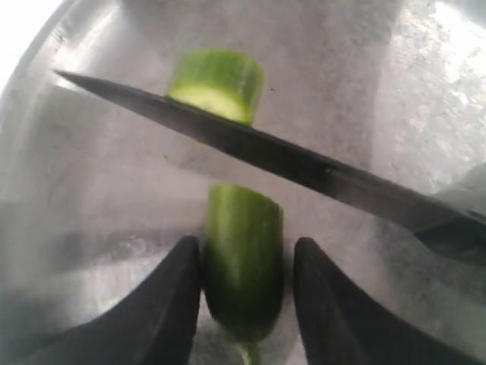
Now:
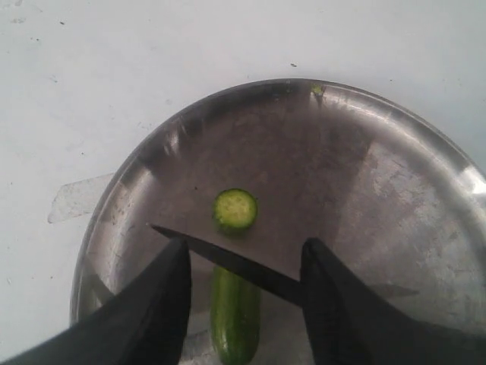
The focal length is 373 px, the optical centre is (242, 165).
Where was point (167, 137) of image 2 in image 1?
out of view
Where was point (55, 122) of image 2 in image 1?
out of view
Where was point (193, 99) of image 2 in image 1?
out of view
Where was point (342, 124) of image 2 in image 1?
out of view
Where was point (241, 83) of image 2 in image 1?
out of view
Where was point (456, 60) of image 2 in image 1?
out of view
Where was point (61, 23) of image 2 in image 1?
out of view
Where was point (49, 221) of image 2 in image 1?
out of view
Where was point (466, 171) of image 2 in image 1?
out of view
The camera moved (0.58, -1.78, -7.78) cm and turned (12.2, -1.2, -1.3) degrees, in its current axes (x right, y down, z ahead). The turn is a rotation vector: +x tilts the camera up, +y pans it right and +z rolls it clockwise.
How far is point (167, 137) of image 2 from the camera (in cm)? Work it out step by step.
Same point in image 1: out of view, so can't triangulate
Estimated depth ≈ 22.2 cm
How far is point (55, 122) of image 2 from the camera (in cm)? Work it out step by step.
Same point in image 1: out of view, so can't triangulate
Estimated depth ≈ 22.5 cm
